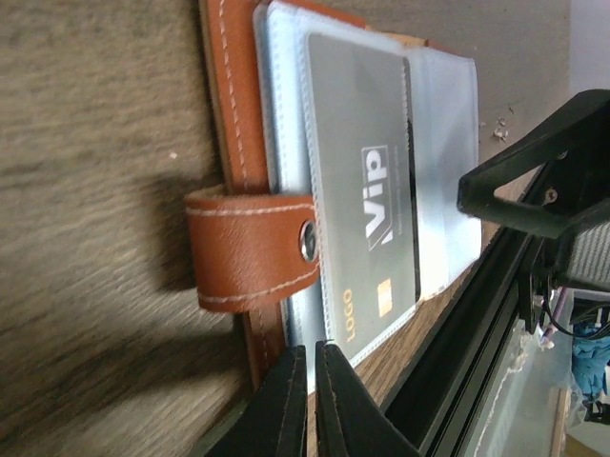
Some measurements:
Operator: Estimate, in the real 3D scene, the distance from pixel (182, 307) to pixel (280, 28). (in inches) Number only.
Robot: 2.5
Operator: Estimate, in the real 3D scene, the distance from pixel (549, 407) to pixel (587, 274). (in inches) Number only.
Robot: 20.6
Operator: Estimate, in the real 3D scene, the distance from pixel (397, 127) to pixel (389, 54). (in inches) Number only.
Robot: 0.9
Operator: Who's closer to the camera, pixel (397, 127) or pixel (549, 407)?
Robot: pixel (397, 127)
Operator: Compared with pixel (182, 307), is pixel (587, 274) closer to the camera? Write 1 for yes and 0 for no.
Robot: 0
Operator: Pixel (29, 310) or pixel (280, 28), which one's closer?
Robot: pixel (29, 310)
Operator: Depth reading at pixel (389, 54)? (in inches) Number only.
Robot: 4.5
